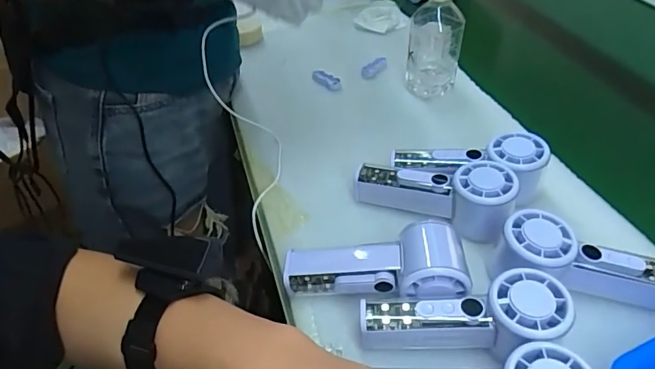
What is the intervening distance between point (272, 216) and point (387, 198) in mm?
132

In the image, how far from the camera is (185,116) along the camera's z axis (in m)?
0.56

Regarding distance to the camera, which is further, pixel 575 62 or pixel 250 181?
pixel 575 62

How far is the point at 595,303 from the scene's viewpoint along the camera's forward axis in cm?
39.6

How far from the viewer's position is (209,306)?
0.33 metres

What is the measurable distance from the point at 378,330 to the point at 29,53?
19.14 inches

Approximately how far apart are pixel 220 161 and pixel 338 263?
408 mm

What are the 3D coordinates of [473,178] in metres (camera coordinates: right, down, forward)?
(0.137, -0.005, 0.434)

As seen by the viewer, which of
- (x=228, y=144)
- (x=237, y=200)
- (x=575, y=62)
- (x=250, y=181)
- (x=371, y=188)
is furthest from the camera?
(x=575, y=62)

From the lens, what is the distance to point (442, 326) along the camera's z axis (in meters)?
0.35

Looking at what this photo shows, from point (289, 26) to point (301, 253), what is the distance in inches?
19.72

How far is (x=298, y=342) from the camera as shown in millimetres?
297

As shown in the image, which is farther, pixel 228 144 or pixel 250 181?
pixel 228 144

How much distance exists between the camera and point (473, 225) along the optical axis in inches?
17.58

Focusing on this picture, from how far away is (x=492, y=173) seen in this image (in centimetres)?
43.3

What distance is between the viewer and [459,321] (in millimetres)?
344

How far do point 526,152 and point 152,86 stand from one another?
1.337ft

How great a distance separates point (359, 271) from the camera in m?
0.39

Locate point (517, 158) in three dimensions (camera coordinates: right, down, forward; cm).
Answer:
(18.3, -2.6, 44.5)

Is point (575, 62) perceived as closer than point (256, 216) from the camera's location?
No

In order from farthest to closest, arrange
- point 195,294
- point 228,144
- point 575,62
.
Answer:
point 575,62 → point 228,144 → point 195,294

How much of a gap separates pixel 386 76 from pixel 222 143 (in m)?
0.27

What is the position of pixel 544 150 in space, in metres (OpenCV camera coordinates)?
(0.212, -0.033, 0.451)
